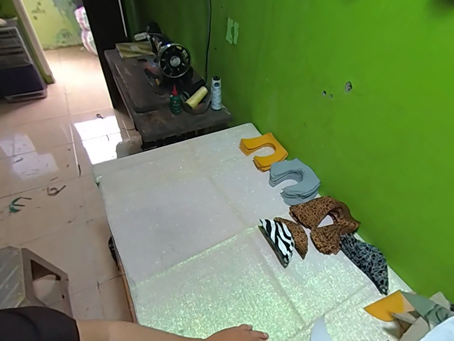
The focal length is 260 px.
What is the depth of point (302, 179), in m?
0.797
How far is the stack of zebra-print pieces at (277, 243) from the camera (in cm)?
67.3
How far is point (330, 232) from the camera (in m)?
0.699
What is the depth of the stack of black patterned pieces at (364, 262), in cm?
65.8
